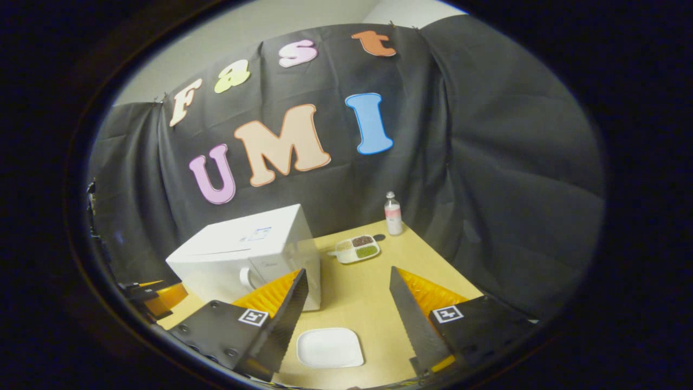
Find the distance between the bottle at (393, 213) and the camera. Give it in centimetres. Roughly is fine.
Answer: 61
Which sits further from the lens, the spot at pixel (465, 206) or the compartmented food tray at (358, 248)?
Answer: spot at pixel (465, 206)
At what distance from the camera does the spot at pixel (468, 261) appear, in centimetres? Roughly is fine.
Answer: 75
the depth at the spot at pixel (443, 174), in centimetres? Roughly is fine.
Answer: 76
Guess how far the spot at pixel (268, 199) is from the lens. Give it in centimetres. Roughly is fine.
Answer: 71
